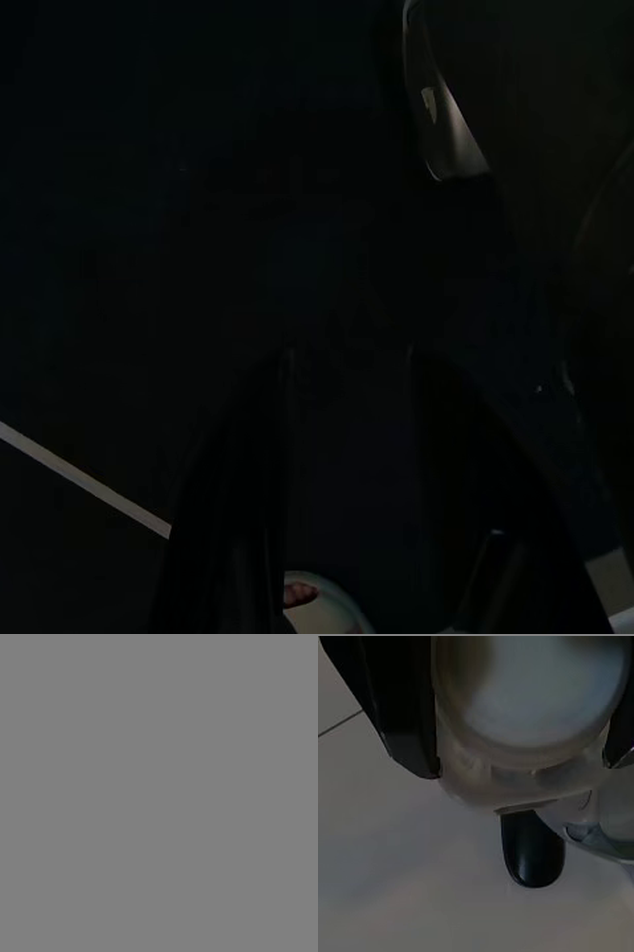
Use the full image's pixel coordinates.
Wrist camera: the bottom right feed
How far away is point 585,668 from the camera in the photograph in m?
0.10

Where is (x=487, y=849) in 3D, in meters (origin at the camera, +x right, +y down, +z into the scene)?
(0.013, 0.062, 0.585)

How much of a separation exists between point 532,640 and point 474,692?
0.045ft

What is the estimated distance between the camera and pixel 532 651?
0.320ft

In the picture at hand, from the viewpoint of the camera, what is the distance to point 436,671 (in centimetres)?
9.9

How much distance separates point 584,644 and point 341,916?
528mm

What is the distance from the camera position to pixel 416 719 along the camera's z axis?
86mm

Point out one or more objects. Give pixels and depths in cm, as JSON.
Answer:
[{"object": "bottle", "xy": [528, 661], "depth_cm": 9.8}]

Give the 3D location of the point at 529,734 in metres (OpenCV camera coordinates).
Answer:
(0.010, -0.011, 0.101)

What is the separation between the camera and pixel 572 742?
4.06 inches

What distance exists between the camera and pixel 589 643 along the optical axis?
9.7cm

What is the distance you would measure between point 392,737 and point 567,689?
34mm

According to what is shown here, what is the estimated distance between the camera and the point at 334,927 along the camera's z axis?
0.57m

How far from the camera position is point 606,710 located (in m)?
0.10
